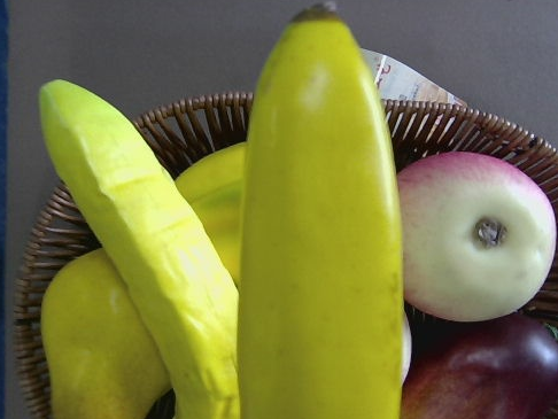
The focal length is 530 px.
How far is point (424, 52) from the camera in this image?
0.307 metres

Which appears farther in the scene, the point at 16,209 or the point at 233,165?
the point at 16,209

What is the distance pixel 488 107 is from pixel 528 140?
0.164 feet

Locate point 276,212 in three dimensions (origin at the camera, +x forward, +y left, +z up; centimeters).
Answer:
(8.4, 0.0, -0.1)

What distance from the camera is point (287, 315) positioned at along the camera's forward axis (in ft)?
0.273

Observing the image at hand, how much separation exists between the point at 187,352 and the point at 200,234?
4.7 cm

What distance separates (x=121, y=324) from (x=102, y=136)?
7.9cm

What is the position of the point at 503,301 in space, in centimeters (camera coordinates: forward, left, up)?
(23.8, -9.8, -4.0)

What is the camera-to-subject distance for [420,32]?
306 millimetres

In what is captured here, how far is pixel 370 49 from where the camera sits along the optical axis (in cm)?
30.6

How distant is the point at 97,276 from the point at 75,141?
0.205 ft

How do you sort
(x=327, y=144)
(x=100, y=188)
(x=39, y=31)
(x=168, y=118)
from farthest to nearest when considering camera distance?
(x=39, y=31) → (x=168, y=118) → (x=100, y=188) → (x=327, y=144)

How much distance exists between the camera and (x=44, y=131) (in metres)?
0.217

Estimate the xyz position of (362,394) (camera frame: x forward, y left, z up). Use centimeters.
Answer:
(8.3, -1.3, -2.8)

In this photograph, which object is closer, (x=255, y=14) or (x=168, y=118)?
(x=168, y=118)

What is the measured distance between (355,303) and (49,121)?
175 millimetres

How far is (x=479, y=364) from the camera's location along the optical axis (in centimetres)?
25.2

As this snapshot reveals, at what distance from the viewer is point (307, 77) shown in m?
0.085

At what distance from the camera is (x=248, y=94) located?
258 millimetres

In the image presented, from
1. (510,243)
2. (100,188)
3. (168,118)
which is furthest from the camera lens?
(168,118)

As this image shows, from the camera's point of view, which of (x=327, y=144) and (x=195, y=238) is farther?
(x=195, y=238)

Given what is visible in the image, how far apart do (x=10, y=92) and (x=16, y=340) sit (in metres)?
0.139

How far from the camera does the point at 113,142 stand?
0.212 m
